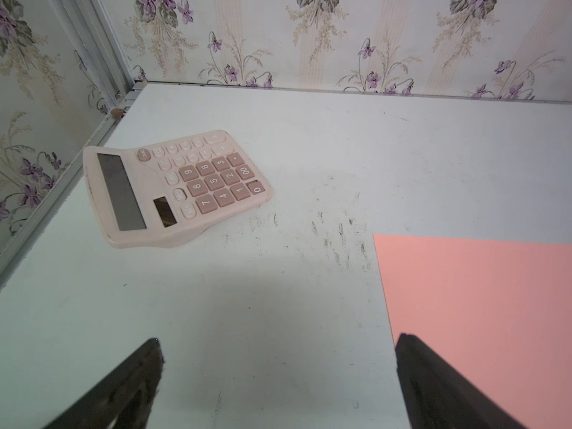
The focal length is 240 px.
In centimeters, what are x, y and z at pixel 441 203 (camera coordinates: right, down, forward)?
(16.1, -1.1, 25.2)

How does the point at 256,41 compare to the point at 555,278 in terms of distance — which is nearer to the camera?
the point at 555,278

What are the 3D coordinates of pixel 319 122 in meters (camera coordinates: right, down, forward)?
(0.046, -0.119, 0.328)

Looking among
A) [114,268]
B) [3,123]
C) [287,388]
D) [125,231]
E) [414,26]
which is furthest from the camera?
[414,26]

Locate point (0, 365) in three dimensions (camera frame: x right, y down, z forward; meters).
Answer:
(-0.193, 0.096, 0.161)

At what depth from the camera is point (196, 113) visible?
0.33 metres

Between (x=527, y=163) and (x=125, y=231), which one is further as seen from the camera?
(x=527, y=163)

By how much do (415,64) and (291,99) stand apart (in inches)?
8.22

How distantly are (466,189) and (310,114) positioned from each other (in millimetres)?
207

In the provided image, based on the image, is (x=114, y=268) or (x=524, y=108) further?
(x=524, y=108)

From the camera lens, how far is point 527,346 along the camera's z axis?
17.7 cm

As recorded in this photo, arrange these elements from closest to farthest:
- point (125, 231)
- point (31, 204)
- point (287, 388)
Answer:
point (287, 388) < point (125, 231) < point (31, 204)

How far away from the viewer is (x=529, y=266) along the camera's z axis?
0.701ft

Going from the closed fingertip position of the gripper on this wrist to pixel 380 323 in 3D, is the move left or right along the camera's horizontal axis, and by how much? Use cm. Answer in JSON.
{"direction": "right", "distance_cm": 7.2}

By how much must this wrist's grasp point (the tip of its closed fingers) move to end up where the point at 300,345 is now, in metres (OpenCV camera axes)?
(0.011, 0.038, 0.078)

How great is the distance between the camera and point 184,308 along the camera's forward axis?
0.604 ft

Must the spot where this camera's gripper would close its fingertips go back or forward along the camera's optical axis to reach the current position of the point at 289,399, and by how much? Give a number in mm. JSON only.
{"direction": "forward", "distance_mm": 60}

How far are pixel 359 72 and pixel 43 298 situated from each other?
0.46m

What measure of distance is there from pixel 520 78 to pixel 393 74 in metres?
0.21

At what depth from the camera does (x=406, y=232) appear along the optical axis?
0.23m

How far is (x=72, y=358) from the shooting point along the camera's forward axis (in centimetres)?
16.4

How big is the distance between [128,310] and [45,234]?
4.66 inches

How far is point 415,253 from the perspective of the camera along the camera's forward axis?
0.22 metres

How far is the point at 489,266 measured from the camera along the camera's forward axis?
21.3 centimetres

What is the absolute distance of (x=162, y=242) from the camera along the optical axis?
19.2 cm

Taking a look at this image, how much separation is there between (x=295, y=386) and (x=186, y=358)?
0.08m

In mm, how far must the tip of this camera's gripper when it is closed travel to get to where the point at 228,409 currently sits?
93
